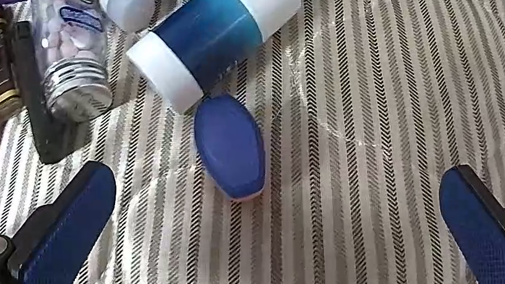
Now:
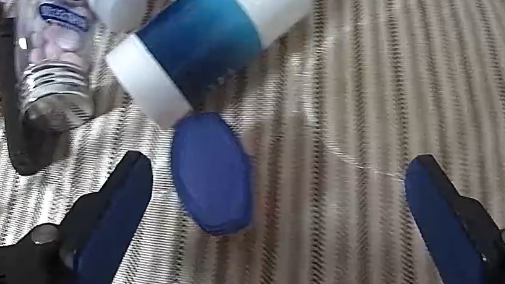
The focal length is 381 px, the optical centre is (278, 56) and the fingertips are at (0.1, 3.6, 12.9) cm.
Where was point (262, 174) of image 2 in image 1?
[266, 149]
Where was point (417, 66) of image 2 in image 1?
[394, 54]
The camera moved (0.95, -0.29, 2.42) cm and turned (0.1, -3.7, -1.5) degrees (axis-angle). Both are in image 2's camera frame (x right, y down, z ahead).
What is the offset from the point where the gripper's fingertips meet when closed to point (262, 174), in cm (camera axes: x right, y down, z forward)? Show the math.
Match in image 1: (266, 149)
Lens distortion: small
Corrected for the turn = (266, 149) rotated by (-0.1, 3.7, 1.5) degrees = (288, 150)
Disparity in x = 288 − 262 = 26 px
Pixels from centre = 288 − 278 = 10 px
Depth = (focal length × move right − pixels from centre × move ahead) ÷ disparity = (381 × 0.95 − 10 × 2.42) ÷ 26 = (361.95 − 24.2) ÷ 26 = 337.75 ÷ 26 = 13.0 cm
Right of the camera ≈ -0.6 cm
Down from the camera ≈ 4.2 cm
Offset = (right, down, depth) − fingertips = (-0.6, 4.2, 13.0) − (0.1, 3.6, 12.9) = (-0.7, 0.6, 0.1) cm
Would the fingertips close on that exact spot? yes
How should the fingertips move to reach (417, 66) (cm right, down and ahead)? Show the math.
Match in image 1: (394, 54)
Lens distortion: small
Corrected for the turn = (394, 54) rotated by (-0.1, 3.7, 1.5) degrees = (421, 58)
Disparity in y = 58 − 66 = -8 px, too small to triangulate
Depth by eye ≈ 15.0 cm
Right of the camera ≈ 5.7 cm
Down from the camera ≈ 0.4 cm
Offset = (right, down, depth) − fingertips = (5.7, 0.4, 15.0) − (0.1, 3.6, 12.9) = (5.6, -3.2, 2.1) cm
Would the fingertips close on that exact spot? no
